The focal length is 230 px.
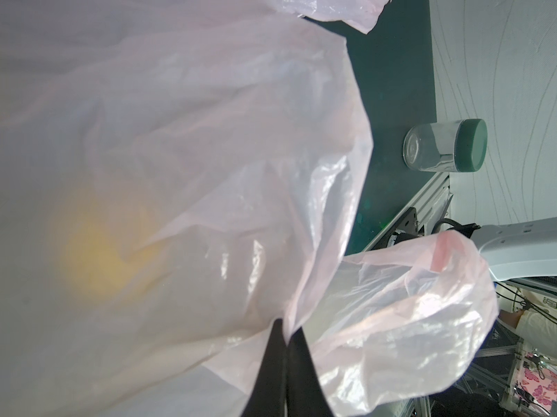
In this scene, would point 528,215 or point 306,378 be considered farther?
point 528,215

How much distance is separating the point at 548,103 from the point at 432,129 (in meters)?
0.23

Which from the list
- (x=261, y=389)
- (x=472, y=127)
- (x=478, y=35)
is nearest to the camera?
(x=261, y=389)

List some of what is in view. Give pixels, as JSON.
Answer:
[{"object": "flimsy plastic bag", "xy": [207, 163]}]

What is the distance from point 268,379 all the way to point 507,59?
64.5 cm

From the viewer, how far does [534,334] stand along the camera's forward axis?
3.176 feet

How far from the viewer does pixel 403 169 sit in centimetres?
45.8

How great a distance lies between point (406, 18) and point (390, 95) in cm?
12.8

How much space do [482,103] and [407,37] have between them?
23.3 cm

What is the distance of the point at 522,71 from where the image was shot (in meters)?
0.42

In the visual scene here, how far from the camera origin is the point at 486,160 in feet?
1.72

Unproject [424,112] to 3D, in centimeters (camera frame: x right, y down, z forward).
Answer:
(31.0, -19.1, 48.1)

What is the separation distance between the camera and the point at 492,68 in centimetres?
44.4

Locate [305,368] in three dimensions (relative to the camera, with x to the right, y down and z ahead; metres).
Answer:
(0.008, 0.045, 0.072)

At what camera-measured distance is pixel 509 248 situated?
28.7 centimetres

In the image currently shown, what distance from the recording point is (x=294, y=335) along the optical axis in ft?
0.28

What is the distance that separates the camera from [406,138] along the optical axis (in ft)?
1.45

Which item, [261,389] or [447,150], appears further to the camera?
[447,150]
